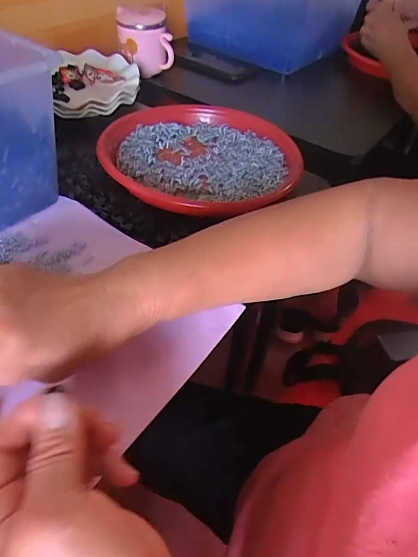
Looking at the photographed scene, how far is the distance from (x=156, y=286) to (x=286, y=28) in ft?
2.004

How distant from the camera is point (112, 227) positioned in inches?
15.82

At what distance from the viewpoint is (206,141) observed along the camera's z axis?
537 millimetres

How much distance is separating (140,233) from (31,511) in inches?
10.98

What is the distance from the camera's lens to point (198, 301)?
0.963 feet

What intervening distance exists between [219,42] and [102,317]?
73.8 cm

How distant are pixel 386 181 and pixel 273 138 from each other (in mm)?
226

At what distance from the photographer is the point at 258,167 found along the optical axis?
483 mm

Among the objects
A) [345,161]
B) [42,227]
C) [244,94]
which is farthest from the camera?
[244,94]

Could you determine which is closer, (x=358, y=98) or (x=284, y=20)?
(x=284, y=20)

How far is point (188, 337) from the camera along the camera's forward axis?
1.039 feet

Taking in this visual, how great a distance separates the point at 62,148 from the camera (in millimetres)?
504

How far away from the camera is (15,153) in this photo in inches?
14.35

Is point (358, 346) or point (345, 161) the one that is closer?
point (345, 161)

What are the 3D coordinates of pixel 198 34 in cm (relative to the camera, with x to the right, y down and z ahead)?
(-2.2, -50.4, 82.7)

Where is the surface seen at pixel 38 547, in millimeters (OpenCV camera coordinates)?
(-66, 104, 155)

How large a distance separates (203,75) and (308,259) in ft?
1.753

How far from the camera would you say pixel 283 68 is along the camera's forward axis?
795mm

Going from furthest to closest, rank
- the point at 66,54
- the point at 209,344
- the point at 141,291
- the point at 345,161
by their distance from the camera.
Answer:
the point at 66,54 > the point at 345,161 > the point at 209,344 > the point at 141,291

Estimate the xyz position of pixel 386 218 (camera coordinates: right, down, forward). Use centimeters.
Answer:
(13.4, -4.5, 30.2)

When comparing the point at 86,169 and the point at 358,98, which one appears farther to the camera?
the point at 358,98

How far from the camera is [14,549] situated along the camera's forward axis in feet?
0.504

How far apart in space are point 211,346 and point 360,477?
14.3 centimetres
